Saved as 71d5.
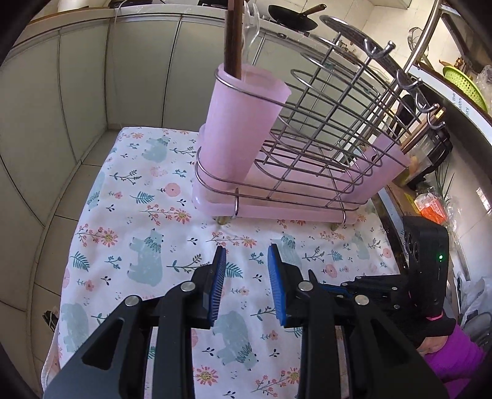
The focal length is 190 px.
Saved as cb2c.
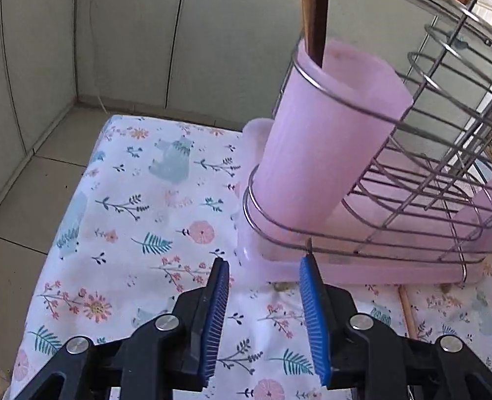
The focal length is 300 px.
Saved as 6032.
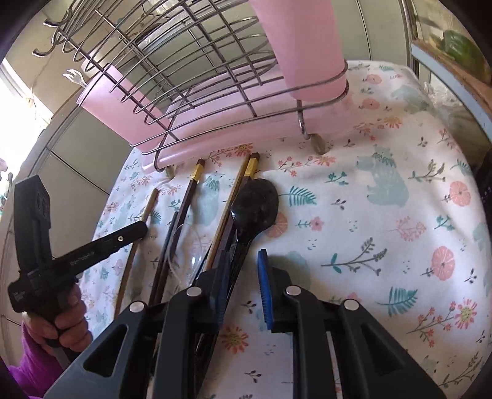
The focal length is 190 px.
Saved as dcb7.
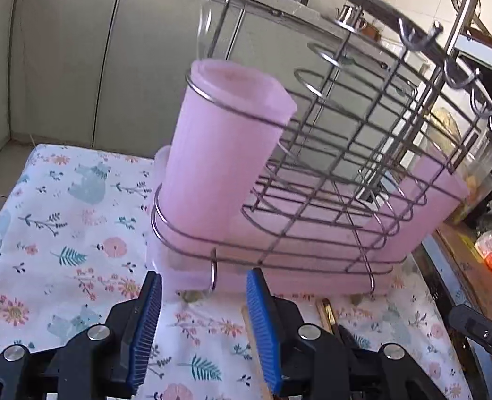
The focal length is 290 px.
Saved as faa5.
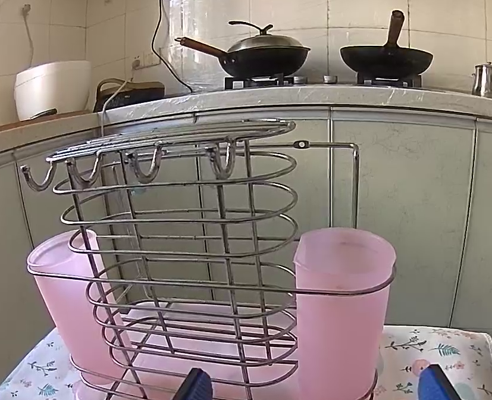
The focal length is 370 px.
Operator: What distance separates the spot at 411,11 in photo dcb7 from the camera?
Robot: 39.6 in, roughly.
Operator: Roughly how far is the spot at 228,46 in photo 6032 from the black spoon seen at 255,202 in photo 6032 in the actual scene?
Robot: Estimated: 36.9 in.
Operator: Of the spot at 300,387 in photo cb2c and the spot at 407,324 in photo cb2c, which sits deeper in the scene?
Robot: Looks like the spot at 407,324 in photo cb2c.
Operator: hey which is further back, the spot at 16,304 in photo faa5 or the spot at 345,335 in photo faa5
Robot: Looks like the spot at 16,304 in photo faa5.
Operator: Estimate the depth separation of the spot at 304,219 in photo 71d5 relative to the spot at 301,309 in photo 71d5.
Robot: That's about 7.1 in.
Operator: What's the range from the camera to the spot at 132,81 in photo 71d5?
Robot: The depth is 27.3 in.
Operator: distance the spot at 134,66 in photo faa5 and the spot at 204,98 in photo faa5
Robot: Roughly 34.7 in in a straight line.
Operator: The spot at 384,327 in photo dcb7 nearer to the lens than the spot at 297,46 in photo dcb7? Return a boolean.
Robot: true
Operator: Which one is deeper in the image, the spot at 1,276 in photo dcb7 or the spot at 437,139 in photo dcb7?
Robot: It's the spot at 437,139 in photo dcb7.
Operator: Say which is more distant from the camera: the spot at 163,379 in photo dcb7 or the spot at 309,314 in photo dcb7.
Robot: It would be the spot at 309,314 in photo dcb7.
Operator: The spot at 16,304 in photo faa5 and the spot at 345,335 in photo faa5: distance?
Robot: Roughly 38.4 in.
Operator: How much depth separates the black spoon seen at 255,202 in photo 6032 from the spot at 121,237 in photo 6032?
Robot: Around 1.0 in deeper.
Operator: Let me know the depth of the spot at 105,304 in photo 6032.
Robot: 7.1 in.
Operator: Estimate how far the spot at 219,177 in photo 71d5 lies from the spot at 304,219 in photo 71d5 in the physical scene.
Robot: Just about 5.1 in.
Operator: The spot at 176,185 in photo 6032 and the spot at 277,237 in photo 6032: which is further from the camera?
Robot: I think the spot at 176,185 in photo 6032.
